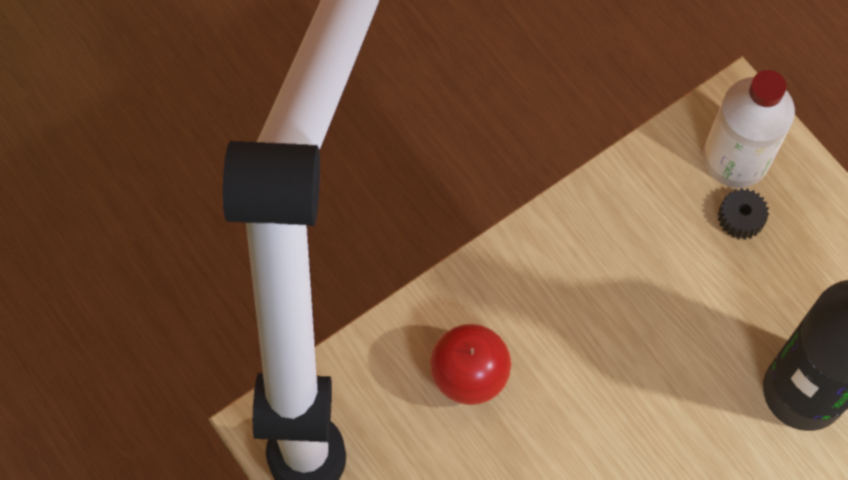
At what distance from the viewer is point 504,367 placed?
1338mm

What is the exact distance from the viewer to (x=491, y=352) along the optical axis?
52.46 inches

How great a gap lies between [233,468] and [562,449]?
941 mm

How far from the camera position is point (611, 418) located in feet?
4.51

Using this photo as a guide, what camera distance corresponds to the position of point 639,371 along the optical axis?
4.566ft

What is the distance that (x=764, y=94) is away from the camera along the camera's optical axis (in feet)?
4.36

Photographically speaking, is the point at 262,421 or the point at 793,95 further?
the point at 793,95

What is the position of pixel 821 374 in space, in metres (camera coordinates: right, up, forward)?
(0.318, -0.108, 1.237)

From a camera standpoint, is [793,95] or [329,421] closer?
[329,421]

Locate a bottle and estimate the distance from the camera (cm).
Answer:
[749,129], 135.7 cm

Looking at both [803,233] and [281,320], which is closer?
[281,320]

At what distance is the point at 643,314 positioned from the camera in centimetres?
141.2

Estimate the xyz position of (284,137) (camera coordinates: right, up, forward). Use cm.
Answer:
(-9.0, 6.6, 99.9)

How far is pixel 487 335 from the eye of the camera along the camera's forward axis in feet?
4.40

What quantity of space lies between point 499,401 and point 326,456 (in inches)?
6.56

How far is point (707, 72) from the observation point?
2442 mm

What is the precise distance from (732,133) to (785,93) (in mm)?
58

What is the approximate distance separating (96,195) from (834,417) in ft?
4.44
